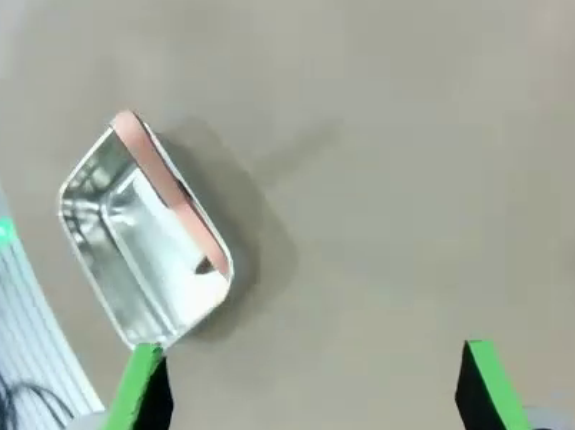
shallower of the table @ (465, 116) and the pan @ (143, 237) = The table
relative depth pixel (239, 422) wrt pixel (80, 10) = -5in
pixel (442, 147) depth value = 15in
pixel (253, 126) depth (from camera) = 17in
